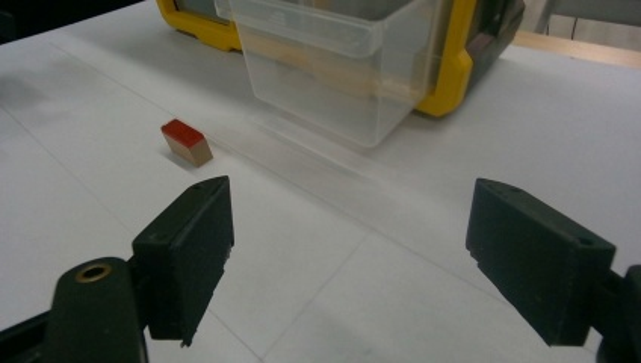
Q: What's the distance to the spot at (227, 159) from the camera position? Answer in a sentence.
A: The spot at (227, 159) appears at a camera distance of 25 cm.
Q: For this image, determine the depth of the spot at (478, 108). Answer in a sentence.
A: In this image, the depth of the spot at (478, 108) is roughly 28 cm.
Q: How far do you reckon the spot at (235, 265) is from the spot at (154, 245)? Answer in a sentence.
A: In the real scene, the spot at (235, 265) and the spot at (154, 245) are separated by 13 cm, point to point.
Q: Checking: how far is the spot at (227, 159) from the spot at (478, 108)? Answer in a sentence.
A: The spot at (227, 159) and the spot at (478, 108) are 21 cm apart.
Q: Can you tell me whether the spot at (331, 150) or the spot at (154, 245) is closer to the camera? Answer in a sentence.
A: Looking at the spot at (331, 150) and the spot at (154, 245), what sits nearer the lens is the spot at (154, 245).
Q: How do the spot at (206, 241) and the spot at (235, 265) compare, which is closer to the camera? Answer in a sentence.
A: In the comparison between the spot at (206, 241) and the spot at (235, 265), the closer to the camera is the spot at (206, 241).
Q: Can you measure the spot at (534, 347) to the spot at (331, 150)? Answer in a sentence.
A: The 3D distance between the spot at (534, 347) and the spot at (331, 150) comes to 17 cm.
Q: How far back from the lens is the spot at (534, 347)? Answer in a sentence.
A: The estimated depth of the spot at (534, 347) from the camera is 15 cm.
